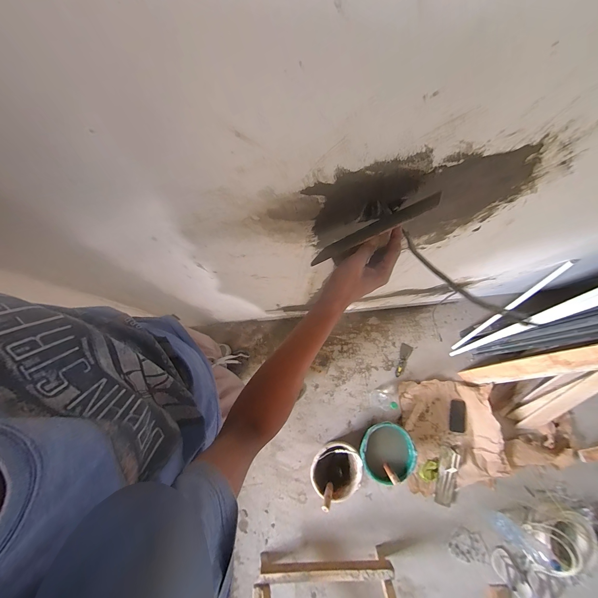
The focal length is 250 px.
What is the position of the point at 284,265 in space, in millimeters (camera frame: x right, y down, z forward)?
(-36, -86, 641)

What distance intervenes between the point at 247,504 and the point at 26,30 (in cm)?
166.8

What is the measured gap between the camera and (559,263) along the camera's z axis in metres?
0.922

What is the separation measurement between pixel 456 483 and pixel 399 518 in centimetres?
36.3

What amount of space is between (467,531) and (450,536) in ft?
0.324

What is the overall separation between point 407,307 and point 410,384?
0.459 meters

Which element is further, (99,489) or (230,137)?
(230,137)

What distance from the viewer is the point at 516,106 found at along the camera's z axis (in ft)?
0.839

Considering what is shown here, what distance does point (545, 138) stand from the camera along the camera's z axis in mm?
304

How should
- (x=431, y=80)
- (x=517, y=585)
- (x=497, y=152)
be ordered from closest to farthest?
(x=431, y=80) < (x=497, y=152) < (x=517, y=585)

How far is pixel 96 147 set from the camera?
0.248 meters

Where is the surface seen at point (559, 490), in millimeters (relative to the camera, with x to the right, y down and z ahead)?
(1421, 1044, 1379)

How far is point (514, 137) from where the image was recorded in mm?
297

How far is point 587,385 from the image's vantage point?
3.865 ft

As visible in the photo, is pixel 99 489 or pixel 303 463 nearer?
pixel 99 489

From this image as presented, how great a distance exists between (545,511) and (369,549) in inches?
36.27

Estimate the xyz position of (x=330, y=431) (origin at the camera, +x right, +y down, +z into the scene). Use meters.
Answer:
(0.177, 0.731, 1.395)

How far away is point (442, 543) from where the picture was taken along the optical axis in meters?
1.294

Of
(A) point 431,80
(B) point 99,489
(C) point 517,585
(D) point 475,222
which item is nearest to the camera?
(B) point 99,489

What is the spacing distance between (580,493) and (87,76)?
7.963 ft

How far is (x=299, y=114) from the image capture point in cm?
23.8

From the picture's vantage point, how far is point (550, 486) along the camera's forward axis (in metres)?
1.388

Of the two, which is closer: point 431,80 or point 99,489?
point 99,489
